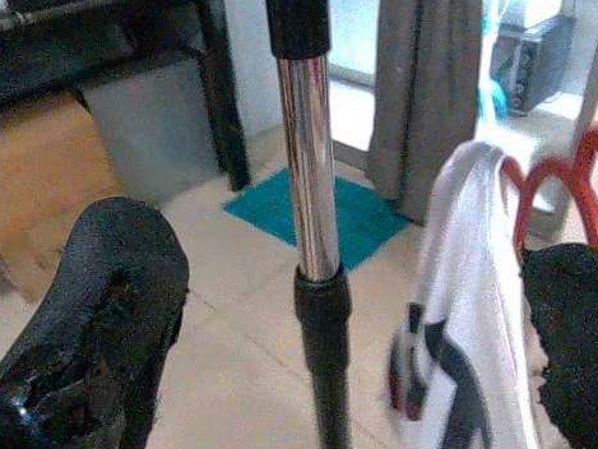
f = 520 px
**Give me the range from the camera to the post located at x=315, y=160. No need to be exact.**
24 centimeters from the camera.

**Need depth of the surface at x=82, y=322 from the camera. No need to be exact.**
Roughly 7 centimeters.

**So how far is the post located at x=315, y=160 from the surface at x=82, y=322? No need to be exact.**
18 centimeters or so.

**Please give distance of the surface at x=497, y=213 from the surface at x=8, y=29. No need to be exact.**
Around 110 centimeters.

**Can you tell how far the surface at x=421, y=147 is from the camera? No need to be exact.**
Estimated at 118 centimeters.

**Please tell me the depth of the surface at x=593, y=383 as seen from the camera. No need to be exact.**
Depth: 8 centimeters.

